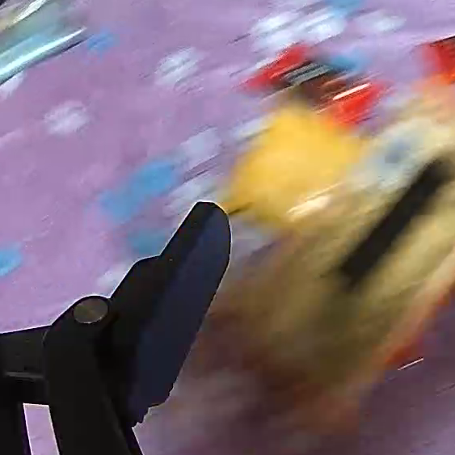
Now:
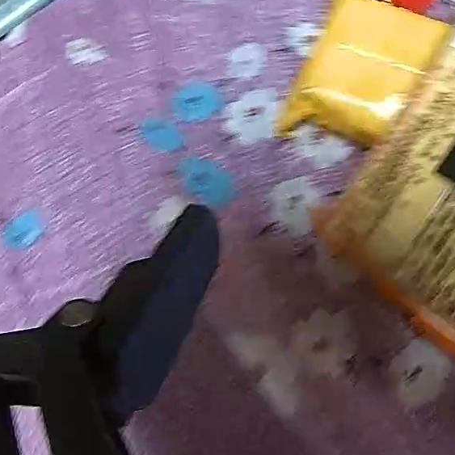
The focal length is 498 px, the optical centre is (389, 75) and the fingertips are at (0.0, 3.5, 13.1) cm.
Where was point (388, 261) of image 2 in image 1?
[280, 341]
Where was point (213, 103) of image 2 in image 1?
[167, 181]
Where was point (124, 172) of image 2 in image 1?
[87, 229]
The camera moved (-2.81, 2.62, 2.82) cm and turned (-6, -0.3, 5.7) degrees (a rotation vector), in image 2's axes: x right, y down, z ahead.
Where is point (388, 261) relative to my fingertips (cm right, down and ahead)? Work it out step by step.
In image 1: (280, 341)
Lens distortion: too large to triangulate
Depth by eye ≈ 12.9 cm
Right of the camera ≈ 0.0 cm
Down from the camera ≈ 5.1 cm
Offset = (right, down, depth) − fingertips = (0.0, 5.1, 12.9) − (0.0, 3.5, 13.1) = (0.0, 1.6, -0.2) cm
Between the fingers? maybe
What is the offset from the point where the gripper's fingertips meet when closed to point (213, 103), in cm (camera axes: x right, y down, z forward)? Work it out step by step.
In image 1: (167, 181)
Lens distortion: too large to triangulate
Depth by eye ≈ 19.3 cm
Right of the camera ≈ -7.1 cm
Down from the camera ≈ 1.1 cm
Offset = (right, down, depth) − fingertips = (-7.1, 1.1, 19.3) − (0.0, 3.5, 13.1) = (-7.1, -2.4, 6.2) cm
Between the fingers? no
